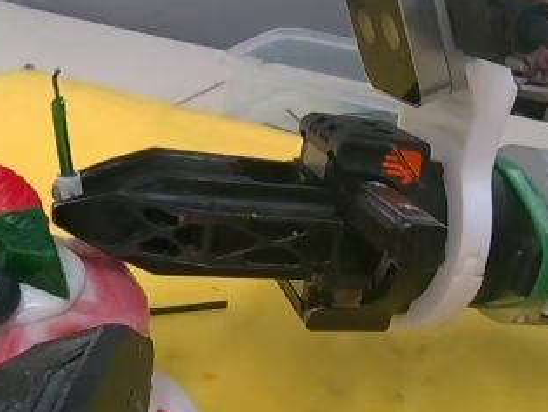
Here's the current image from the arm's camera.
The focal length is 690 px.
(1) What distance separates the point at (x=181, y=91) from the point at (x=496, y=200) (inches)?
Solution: 17.7 inches
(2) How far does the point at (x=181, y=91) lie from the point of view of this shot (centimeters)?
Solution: 61.6 centimeters
